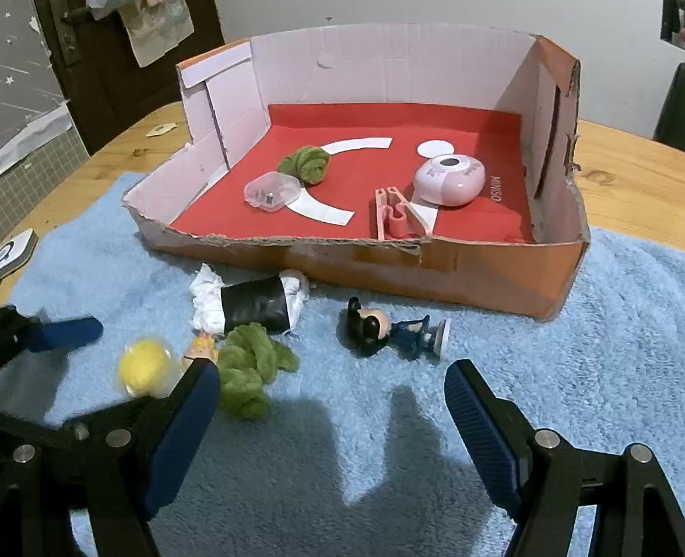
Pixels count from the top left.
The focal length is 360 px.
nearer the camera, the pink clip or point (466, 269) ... point (466, 269)
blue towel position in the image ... (624, 392)
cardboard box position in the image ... (450, 264)
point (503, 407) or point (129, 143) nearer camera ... point (503, 407)
